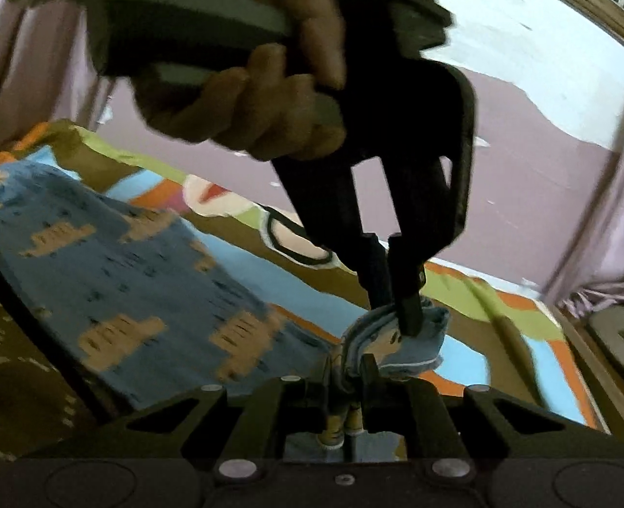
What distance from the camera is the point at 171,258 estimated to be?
349mm

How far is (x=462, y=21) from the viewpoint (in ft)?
1.518

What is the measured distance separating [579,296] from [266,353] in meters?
0.586

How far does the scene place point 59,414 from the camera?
165 mm

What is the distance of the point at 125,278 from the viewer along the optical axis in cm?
29.9

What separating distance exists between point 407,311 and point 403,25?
0.467 ft

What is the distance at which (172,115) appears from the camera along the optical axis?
112 millimetres

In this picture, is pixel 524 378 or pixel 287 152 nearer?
pixel 287 152

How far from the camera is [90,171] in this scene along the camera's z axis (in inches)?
19.14

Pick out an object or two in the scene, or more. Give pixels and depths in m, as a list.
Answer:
- pants [147,281]: 0.305 m

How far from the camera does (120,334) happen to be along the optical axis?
9.65 inches

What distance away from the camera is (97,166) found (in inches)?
19.74

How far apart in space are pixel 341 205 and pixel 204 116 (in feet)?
0.333

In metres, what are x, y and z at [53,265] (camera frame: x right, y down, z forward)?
(-0.247, 0.006, 0.282)

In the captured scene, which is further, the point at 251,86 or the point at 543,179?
the point at 543,179

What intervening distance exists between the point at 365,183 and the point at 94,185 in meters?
0.422

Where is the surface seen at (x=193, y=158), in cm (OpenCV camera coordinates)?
(-21.3, -17.0, 61.0)

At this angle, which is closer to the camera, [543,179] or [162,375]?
[162,375]
